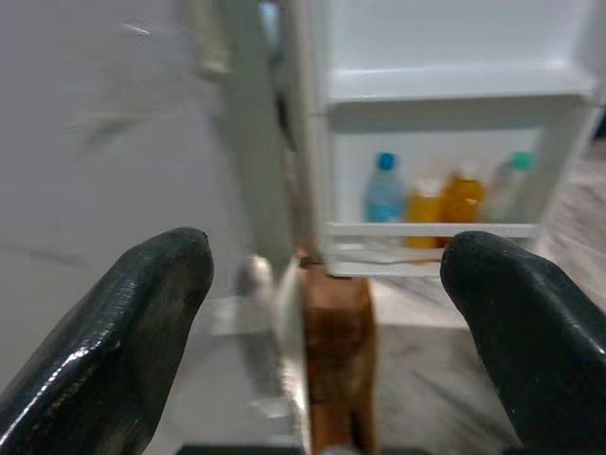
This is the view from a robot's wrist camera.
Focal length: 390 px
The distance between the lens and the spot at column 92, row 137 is 4.9 in.
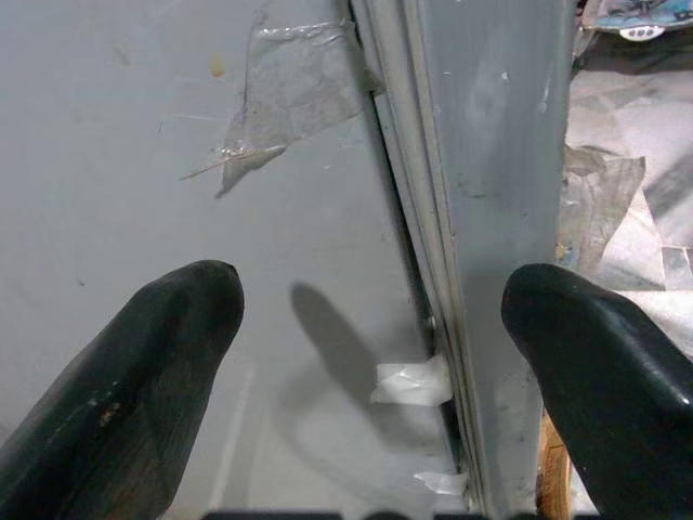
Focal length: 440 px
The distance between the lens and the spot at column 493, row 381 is 5.9 in.
